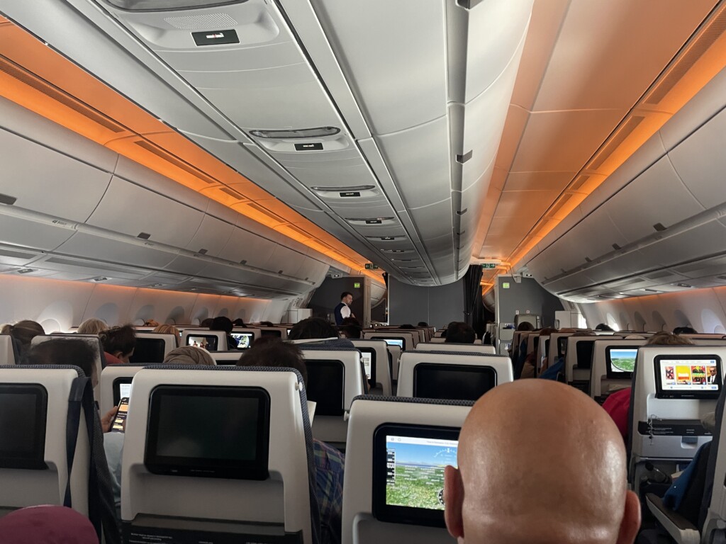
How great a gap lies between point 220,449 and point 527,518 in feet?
4.89

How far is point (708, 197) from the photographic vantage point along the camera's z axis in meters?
6.30

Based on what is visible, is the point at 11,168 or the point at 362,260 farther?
the point at 362,260

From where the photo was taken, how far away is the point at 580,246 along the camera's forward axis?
12.4 m

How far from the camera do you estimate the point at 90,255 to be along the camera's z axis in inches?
359

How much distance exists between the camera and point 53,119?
7.50m

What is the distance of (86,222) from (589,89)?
662 centimetres

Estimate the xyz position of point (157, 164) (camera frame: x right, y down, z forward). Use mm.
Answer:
(-3496, -1829, 9844)

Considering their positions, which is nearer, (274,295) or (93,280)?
(93,280)

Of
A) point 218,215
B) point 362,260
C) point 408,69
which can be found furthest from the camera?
point 362,260

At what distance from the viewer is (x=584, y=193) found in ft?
38.8

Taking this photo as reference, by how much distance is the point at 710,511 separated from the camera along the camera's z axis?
2.66 metres

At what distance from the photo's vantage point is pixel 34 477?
235cm

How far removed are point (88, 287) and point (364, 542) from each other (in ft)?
40.3

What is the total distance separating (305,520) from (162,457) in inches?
22.9

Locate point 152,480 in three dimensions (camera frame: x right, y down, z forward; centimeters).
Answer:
(-82, 81, 226)

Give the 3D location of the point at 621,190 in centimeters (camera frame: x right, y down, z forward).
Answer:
(366, -116, 819)

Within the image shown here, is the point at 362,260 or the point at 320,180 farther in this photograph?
the point at 362,260

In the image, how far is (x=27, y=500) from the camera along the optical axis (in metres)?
2.37

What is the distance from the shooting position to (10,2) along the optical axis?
2.95m

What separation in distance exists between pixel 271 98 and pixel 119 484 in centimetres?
258

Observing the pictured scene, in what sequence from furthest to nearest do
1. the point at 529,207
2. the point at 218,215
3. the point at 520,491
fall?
1. the point at 529,207
2. the point at 218,215
3. the point at 520,491

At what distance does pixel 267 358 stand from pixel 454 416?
5.02 feet
